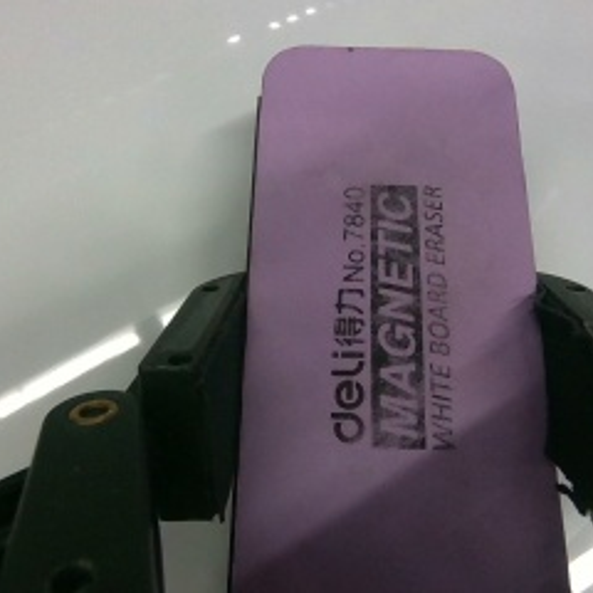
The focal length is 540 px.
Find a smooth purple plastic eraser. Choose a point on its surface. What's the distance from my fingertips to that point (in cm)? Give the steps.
Where the fingertips would meet: at (381, 332), depth ≈ 11.4 cm
Smooth purple plastic eraser: at (399, 497), depth ≈ 7.6 cm
Forward = object depth − fingertip depth = 7.6 − 11.4 = -3.8 cm
Right of the fingertips ≈ -0.1 cm
Down from the fingertips ≈ 2.1 cm
Straight-line distance = √(forward² + right² + down²) = √((-3.8)² + (-0.1)² + 2.1²) = 4.3 cm
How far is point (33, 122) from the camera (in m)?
0.136
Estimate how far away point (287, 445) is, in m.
0.077
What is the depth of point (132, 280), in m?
0.124
